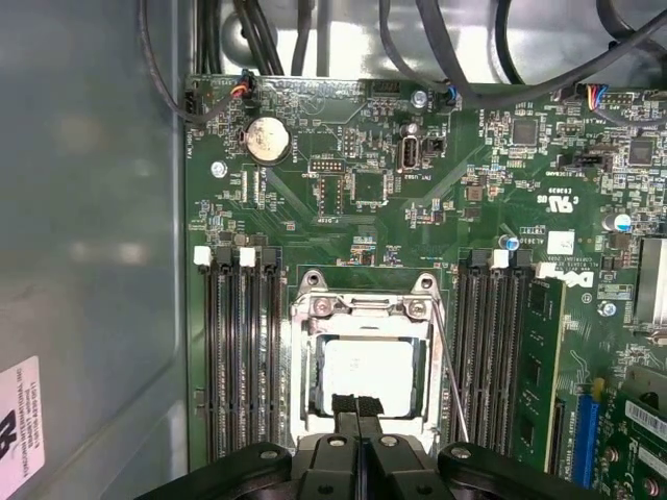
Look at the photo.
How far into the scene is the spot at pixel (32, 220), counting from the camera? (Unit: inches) 3.9
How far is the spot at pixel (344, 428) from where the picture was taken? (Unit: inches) 5.1
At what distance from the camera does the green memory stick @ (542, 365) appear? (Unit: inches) 7.4
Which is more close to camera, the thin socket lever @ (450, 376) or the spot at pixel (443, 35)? spot at pixel (443, 35)
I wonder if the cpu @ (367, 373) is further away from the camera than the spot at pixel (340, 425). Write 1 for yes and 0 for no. 1
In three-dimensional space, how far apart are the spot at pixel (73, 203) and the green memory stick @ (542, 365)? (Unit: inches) 7.7
